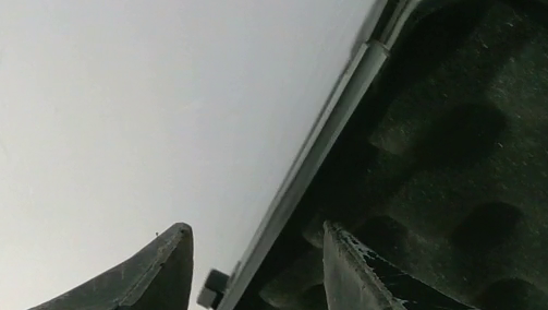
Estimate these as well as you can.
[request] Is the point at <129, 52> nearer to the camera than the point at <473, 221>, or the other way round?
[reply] The point at <473, 221> and the point at <129, 52> differ in depth, and the closer of them is the point at <473, 221>.
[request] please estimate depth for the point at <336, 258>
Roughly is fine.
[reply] The estimated depth of the point at <336, 258> from the camera is 117 mm.
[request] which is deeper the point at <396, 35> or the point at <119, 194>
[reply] Of the point at <396, 35> and the point at <119, 194>, the one with the larger depth is the point at <119, 194>.
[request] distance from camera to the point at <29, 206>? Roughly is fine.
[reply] In this image, the depth of the point at <29, 206> is roughly 254 mm.
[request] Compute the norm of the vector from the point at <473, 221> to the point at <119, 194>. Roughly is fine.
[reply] Between the point at <473, 221> and the point at <119, 194>, the distance is 175 mm.
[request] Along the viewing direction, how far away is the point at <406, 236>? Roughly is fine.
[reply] The range from the camera to the point at <406, 236> is 154 mm.
